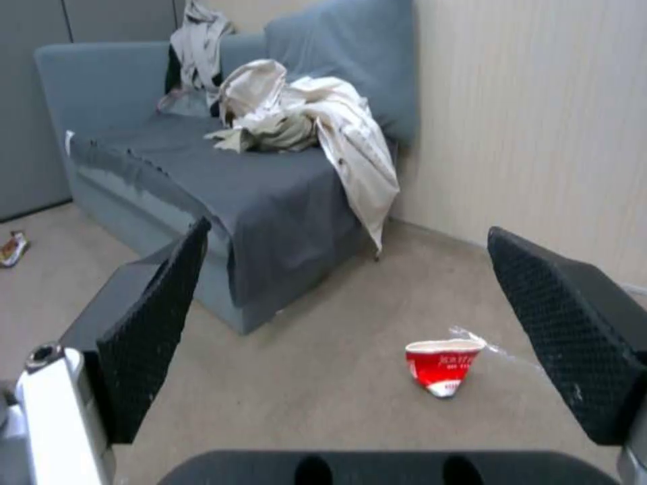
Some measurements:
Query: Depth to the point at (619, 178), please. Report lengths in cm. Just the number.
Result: 87.9
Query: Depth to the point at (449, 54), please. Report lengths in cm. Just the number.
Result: 105.8
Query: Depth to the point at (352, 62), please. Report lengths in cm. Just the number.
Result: 110.0
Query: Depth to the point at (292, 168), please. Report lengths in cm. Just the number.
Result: 89.7
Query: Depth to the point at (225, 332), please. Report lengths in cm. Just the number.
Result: 86.3
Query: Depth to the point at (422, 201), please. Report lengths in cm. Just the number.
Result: 124.7
